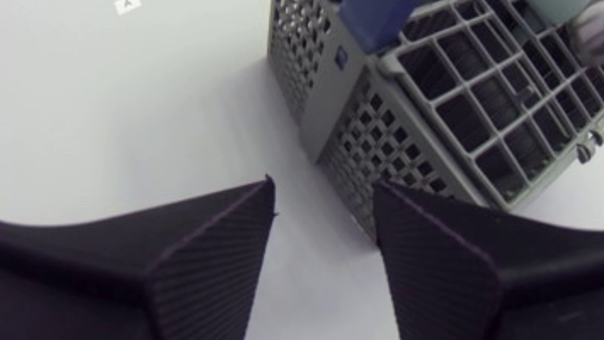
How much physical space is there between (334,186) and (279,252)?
0.156 feet

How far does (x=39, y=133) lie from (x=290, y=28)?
0.173 metres

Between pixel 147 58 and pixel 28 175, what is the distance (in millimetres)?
111

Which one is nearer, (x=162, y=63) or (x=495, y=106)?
(x=495, y=106)

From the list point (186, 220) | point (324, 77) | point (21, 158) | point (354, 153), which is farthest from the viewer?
point (21, 158)

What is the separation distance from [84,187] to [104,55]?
0.090 m

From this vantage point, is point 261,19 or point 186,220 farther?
point 261,19

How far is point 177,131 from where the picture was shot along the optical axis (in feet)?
0.723

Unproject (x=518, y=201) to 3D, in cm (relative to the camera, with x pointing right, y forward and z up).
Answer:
(6.3, 10.1, -1.2)

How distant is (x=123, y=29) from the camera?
0.765 feet

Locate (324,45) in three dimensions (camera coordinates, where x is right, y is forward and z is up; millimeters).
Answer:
(9, 146, 49)

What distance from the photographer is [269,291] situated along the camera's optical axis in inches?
7.96

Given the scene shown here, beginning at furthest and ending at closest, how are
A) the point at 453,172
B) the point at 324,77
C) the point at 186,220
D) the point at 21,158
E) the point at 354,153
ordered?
the point at 21,158, the point at 354,153, the point at 324,77, the point at 453,172, the point at 186,220

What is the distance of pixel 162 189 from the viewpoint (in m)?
0.210

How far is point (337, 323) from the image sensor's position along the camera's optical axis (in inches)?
7.93

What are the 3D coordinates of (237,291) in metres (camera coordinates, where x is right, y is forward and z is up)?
(-0.016, 0.090, -0.030)

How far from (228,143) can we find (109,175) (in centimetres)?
7.4

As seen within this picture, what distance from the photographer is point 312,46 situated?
156 mm

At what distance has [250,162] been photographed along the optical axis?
221mm

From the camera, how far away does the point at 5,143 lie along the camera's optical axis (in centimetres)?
20.0

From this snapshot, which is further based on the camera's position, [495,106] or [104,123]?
[104,123]

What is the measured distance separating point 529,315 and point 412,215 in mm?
43

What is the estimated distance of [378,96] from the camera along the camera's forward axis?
0.123m
